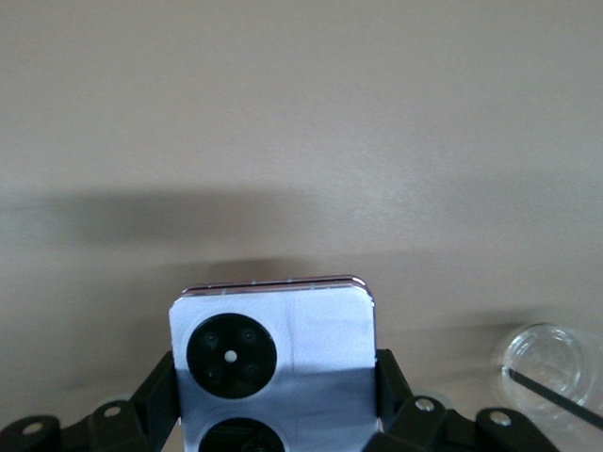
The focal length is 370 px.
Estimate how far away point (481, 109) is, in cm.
22.3
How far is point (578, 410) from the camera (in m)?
0.191
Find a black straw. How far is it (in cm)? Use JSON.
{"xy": [556, 398], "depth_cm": 19.7}
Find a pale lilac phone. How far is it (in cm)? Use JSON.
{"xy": [273, 363], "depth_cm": 12.8}
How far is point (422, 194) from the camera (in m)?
0.222
